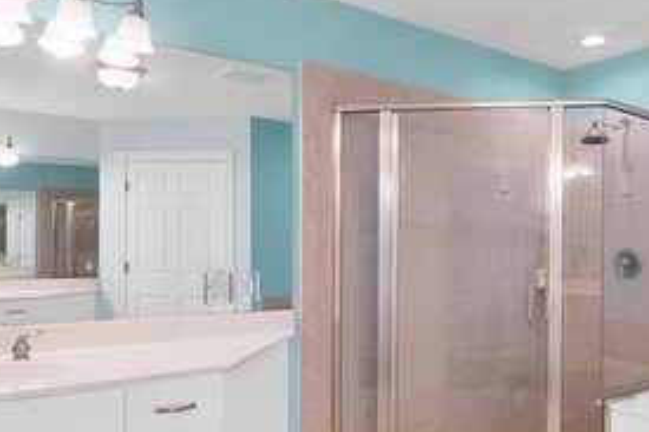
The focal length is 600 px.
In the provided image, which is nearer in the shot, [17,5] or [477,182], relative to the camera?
[17,5]

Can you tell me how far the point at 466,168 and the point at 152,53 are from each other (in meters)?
1.54

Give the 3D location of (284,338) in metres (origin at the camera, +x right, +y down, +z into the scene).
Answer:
(-0.15, 0.51, 2.43)

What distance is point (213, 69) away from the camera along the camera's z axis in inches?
97.2

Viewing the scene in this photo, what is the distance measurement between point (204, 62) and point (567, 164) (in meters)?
1.65

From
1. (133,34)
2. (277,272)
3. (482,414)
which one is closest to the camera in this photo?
(133,34)

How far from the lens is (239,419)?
199 cm

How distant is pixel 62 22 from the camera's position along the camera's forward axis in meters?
2.04

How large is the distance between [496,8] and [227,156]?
144 cm

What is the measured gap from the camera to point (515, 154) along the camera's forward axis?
289 centimetres

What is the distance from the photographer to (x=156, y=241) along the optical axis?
233cm

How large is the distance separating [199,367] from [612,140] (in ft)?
7.48

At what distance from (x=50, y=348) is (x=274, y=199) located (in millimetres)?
999

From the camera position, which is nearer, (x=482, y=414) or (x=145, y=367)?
(x=145, y=367)

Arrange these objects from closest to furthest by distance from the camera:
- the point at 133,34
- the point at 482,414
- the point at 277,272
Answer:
the point at 133,34 → the point at 277,272 → the point at 482,414

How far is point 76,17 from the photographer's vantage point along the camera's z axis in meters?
2.03

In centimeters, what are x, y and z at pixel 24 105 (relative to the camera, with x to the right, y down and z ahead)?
(-101, -37, 219)

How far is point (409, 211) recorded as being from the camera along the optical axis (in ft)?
9.36

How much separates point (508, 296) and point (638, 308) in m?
0.68

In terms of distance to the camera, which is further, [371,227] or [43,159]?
[371,227]

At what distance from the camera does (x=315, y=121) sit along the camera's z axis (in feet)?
8.77

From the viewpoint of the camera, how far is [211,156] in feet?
8.05

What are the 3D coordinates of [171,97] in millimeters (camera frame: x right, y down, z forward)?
(-570, -438, 2389)
